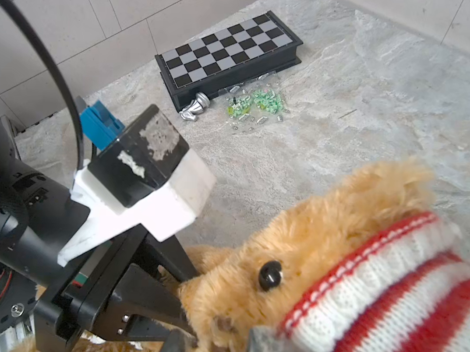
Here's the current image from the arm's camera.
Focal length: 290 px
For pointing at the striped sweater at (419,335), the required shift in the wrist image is up.
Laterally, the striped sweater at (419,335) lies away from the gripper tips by 0.061 metres to the right.
